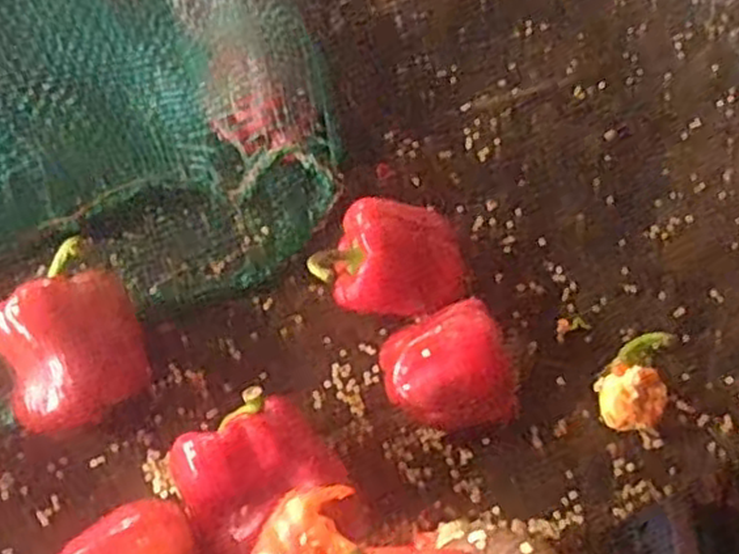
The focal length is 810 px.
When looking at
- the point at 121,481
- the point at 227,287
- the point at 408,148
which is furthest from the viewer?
the point at 408,148

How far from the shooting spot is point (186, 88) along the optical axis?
0.563 meters

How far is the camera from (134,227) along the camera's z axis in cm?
55.8

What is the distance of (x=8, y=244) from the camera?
540mm

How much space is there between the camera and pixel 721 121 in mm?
605

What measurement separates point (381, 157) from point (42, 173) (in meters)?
0.237

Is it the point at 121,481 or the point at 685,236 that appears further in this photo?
the point at 685,236

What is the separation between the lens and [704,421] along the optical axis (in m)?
0.504

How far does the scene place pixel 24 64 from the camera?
0.564 m

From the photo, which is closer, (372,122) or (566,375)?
(566,375)

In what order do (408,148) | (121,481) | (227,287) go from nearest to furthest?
(121,481) → (227,287) → (408,148)

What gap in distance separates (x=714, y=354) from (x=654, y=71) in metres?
0.230

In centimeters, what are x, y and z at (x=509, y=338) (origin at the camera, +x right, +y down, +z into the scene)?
(9.1, 4.0, 52.9)

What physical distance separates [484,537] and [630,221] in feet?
1.043

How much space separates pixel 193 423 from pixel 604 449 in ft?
0.834

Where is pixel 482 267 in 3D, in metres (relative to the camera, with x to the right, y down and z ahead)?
(0.077, -0.006, 0.546)

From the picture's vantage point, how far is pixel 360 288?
49.0 cm

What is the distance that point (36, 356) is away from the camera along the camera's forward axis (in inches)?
17.84

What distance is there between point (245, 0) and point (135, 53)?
0.087 metres

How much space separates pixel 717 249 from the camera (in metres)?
0.559

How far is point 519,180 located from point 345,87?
15.0 centimetres

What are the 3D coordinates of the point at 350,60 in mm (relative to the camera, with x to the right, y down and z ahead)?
(-15, -168, 625)
